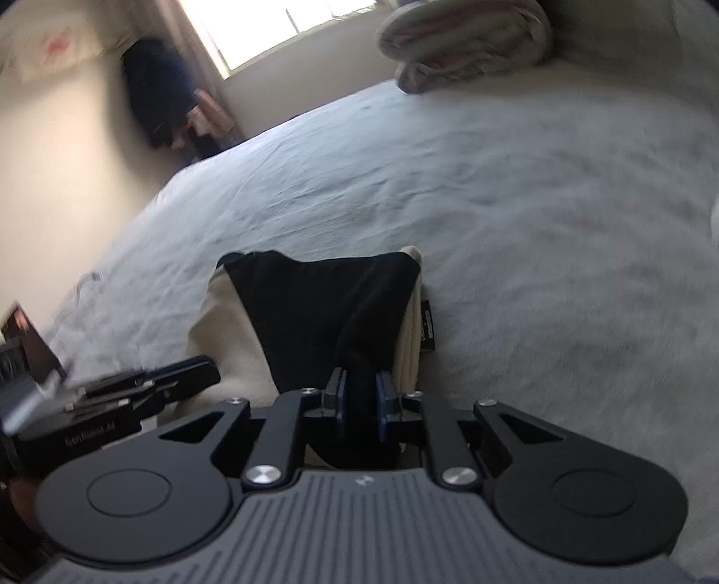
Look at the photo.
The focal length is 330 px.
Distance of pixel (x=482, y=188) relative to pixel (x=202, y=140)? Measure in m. 2.614
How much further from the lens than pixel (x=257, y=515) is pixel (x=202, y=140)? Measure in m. 2.167
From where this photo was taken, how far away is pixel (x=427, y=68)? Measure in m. 0.755
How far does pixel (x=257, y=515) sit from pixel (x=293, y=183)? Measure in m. 0.596
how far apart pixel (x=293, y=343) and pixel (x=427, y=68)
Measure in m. 0.904
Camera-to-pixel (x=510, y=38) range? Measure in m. 0.624
